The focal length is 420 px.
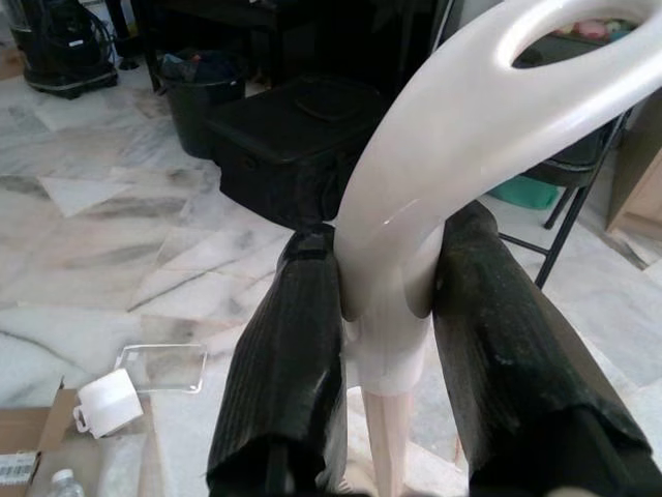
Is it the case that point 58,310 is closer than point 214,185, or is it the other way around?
point 58,310

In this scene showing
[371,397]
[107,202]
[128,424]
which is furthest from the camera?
[107,202]

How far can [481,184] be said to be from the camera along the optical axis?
62 millimetres

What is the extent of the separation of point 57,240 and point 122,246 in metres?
0.173

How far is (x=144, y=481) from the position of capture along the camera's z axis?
0.697 metres

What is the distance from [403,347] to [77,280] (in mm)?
1092

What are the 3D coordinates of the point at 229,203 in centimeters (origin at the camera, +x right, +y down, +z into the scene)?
(-30.2, -11.0, 122.0)

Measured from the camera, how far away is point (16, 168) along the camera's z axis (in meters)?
1.292

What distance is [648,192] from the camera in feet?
3.723

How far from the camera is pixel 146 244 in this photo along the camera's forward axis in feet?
3.550

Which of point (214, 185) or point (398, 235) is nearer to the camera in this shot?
point (398, 235)

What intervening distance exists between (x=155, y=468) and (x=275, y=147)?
2.313 ft

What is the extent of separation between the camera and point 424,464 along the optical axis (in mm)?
740

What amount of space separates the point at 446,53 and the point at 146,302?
39.51 inches

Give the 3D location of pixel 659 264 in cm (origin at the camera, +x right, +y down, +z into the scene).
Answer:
(90.7, 6.7, 114.7)

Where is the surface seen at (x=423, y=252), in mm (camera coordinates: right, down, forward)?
(16, 2, 71)

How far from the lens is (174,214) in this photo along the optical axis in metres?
1.174

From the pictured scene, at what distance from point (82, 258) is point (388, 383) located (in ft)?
3.692

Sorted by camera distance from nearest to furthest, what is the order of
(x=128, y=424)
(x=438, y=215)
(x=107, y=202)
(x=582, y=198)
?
1. (x=438, y=215)
2. (x=128, y=424)
3. (x=582, y=198)
4. (x=107, y=202)

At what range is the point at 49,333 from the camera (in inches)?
34.81

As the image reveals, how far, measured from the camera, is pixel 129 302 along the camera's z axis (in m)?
0.948

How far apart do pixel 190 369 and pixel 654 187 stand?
4.137ft

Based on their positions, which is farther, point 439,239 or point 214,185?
point 214,185
